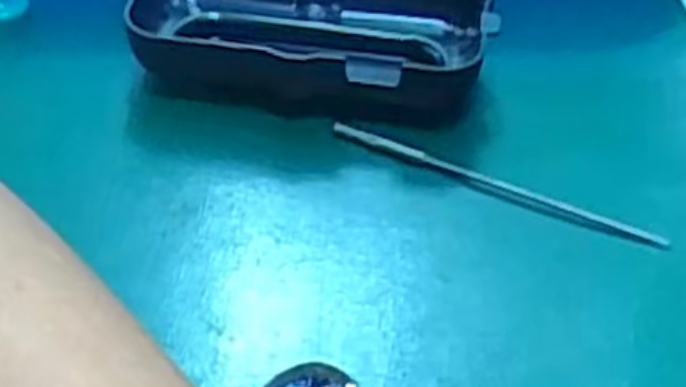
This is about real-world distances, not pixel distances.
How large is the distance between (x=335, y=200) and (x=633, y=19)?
0.445ft

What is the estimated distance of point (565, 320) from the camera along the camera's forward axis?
26.0cm

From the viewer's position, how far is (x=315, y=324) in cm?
25.7

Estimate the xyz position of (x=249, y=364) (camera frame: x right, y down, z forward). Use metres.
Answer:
(-0.023, 0.042, 0.251)

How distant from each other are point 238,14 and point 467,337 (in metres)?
0.139

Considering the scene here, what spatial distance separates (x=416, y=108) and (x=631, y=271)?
78 mm

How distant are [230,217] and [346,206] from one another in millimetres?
32

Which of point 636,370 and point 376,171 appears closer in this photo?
point 636,370

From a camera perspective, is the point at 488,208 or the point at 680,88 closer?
the point at 488,208

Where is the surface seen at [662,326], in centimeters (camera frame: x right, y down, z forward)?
(7.9, 3.3, 26.0)

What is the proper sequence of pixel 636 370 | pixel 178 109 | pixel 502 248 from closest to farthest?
pixel 636 370, pixel 502 248, pixel 178 109

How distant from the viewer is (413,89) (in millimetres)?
305

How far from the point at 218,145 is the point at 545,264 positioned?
0.345 feet

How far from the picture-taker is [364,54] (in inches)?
12.83

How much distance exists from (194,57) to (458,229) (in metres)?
0.093

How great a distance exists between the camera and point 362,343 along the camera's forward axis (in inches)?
9.99

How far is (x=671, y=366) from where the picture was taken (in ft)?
0.828

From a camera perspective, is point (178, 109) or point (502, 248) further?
point (178, 109)

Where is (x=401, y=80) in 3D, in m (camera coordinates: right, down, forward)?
(0.017, -0.033, 0.303)

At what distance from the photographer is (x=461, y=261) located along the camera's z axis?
273 mm

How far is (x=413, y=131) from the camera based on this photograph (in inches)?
12.10

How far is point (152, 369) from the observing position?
0.612 ft

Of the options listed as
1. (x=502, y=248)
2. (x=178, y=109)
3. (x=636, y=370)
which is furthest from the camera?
(x=178, y=109)
